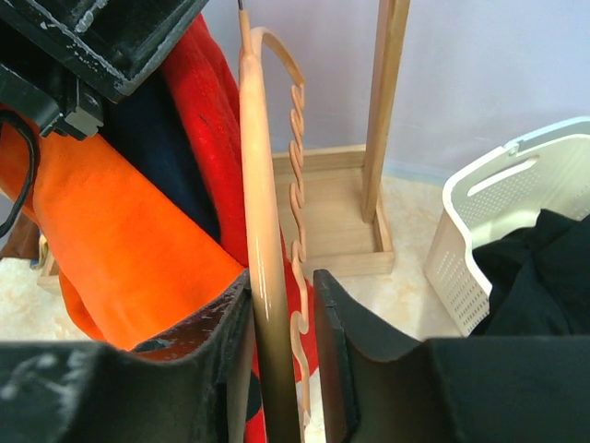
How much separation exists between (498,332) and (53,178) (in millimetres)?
385

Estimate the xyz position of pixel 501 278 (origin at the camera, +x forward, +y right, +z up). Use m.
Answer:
(0.440, 0.253, -0.066)

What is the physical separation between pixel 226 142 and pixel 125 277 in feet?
0.276

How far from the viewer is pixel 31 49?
0.403 ft

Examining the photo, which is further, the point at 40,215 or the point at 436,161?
the point at 436,161

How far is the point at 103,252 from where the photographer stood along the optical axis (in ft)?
0.568

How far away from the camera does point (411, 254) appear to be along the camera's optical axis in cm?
59.0

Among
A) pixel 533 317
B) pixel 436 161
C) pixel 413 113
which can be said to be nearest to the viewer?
pixel 533 317

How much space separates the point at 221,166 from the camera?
0.166 m

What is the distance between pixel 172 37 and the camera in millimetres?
129

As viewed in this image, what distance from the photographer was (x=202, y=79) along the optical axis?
0.532 feet

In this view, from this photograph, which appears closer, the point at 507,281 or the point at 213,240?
the point at 213,240

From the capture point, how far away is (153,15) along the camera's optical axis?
12.7 centimetres

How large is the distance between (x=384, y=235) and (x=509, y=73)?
0.284m

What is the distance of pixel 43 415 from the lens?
0.029 metres

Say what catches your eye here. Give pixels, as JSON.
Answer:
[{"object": "wooden hanger", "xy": [263, 212]}]

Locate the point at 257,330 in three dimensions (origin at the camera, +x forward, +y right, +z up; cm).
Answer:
(11.3, -1.2, -3.3)

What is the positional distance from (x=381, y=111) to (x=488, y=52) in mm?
218
